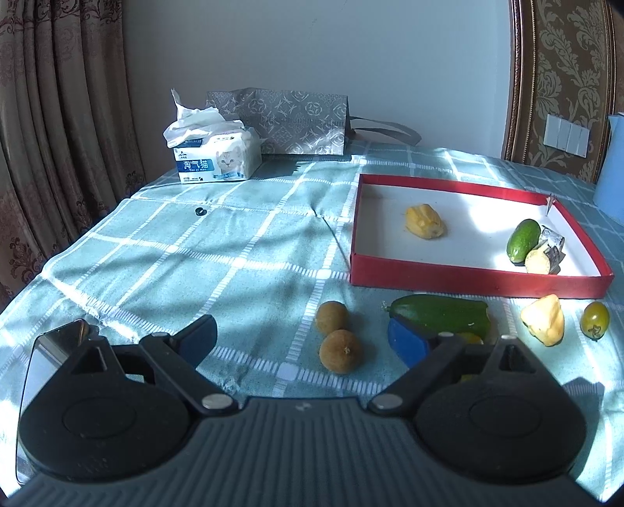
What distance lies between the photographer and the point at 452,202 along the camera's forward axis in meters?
0.353

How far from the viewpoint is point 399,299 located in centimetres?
20.7

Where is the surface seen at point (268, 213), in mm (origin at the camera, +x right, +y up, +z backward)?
(-43, 42, -363)

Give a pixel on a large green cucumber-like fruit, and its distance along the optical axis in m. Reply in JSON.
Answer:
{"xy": [441, 320], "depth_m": 0.184}

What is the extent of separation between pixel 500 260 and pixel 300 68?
718 millimetres

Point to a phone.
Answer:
(43, 367)

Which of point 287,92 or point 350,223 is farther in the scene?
point 287,92

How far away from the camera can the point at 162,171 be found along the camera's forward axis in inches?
40.71

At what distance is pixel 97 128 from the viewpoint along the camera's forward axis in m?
0.718

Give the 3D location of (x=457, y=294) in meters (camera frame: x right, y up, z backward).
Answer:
(0.139, -0.043, -0.232)

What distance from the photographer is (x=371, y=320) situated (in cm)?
21.7

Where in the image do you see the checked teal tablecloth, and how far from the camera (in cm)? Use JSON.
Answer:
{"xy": [218, 257], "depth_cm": 29.7}

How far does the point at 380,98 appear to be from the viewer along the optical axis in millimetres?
702

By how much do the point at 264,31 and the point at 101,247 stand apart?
0.721 m

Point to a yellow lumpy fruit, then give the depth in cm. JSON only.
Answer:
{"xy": [424, 221], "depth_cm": 28.8}

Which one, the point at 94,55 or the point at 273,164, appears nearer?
the point at 273,164

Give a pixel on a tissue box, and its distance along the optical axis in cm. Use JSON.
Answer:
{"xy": [217, 154], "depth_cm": 43.3}

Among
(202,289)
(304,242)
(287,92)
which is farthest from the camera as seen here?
(287,92)

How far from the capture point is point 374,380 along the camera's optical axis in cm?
17.5

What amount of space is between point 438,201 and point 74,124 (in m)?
0.930

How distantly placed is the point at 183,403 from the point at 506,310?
0.258m

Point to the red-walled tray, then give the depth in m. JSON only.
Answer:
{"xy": [468, 279], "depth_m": 0.217}

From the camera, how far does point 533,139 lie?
550 millimetres
